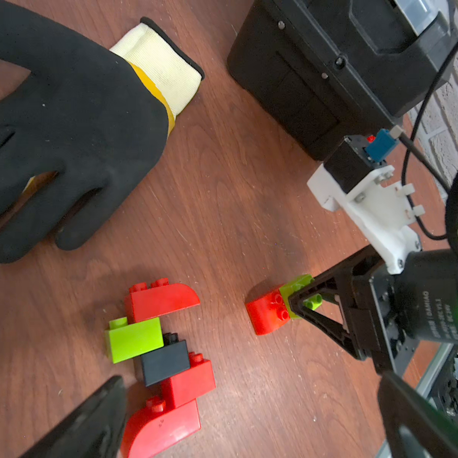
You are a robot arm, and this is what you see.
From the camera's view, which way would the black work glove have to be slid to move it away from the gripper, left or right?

Left.

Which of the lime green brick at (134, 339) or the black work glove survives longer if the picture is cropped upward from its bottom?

The black work glove.

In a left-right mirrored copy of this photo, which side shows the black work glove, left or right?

Right.

